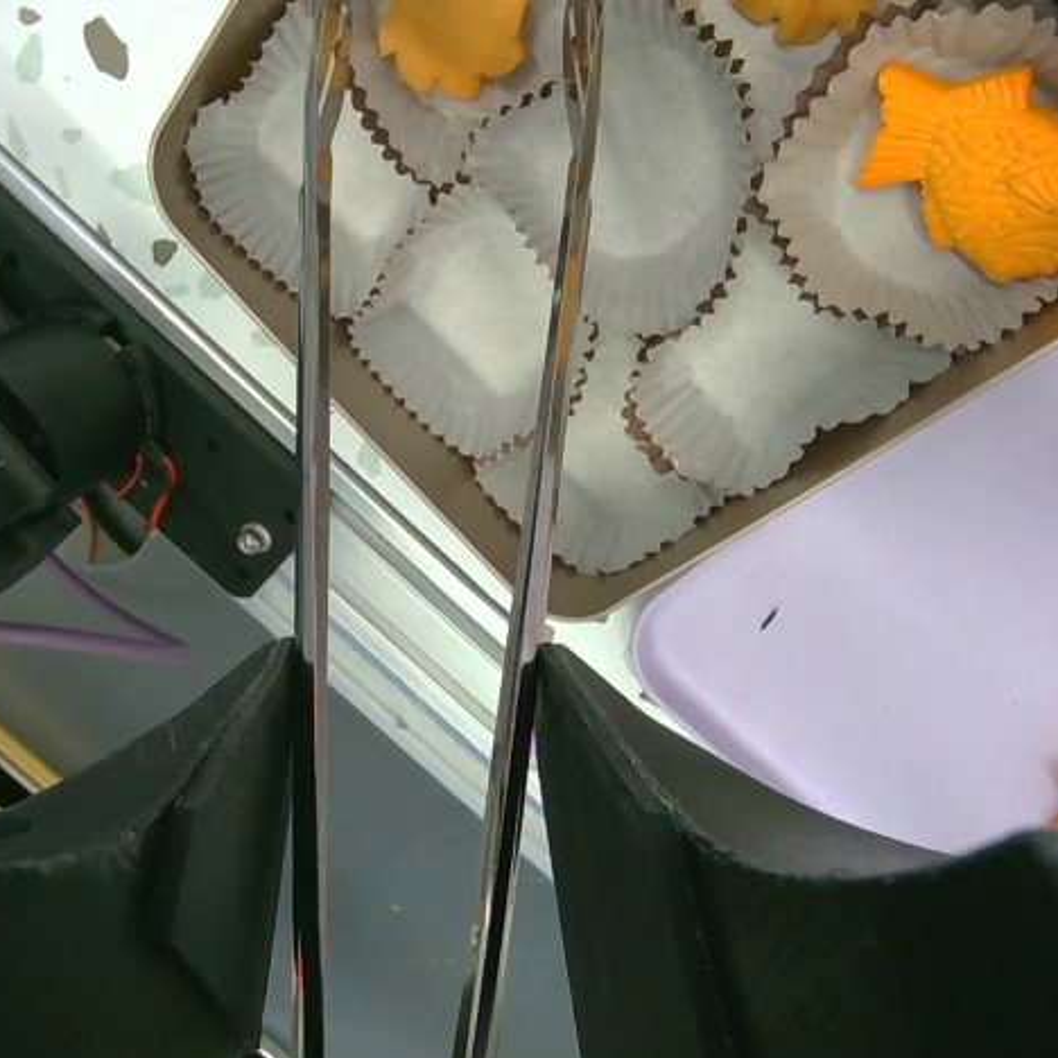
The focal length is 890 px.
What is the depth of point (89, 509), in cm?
38.0
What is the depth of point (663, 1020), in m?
0.07
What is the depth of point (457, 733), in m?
0.38
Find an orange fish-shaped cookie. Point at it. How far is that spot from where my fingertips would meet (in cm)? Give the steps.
Where the fingertips would meet: at (416, 663), depth ≈ 14.9 cm
Orange fish-shaped cookie: at (1018, 191), depth ≈ 20.3 cm
Ahead = object depth − fingertip depth = 20.3 − 14.9 = 5.4 cm
Right of the fingertips ≈ 13.9 cm
Down from the fingertips ≈ -10.2 cm
Distance = √(ahead² + right² + down²) = √(5.4² + 13.9² + (-10.2)²) = 18.1 cm
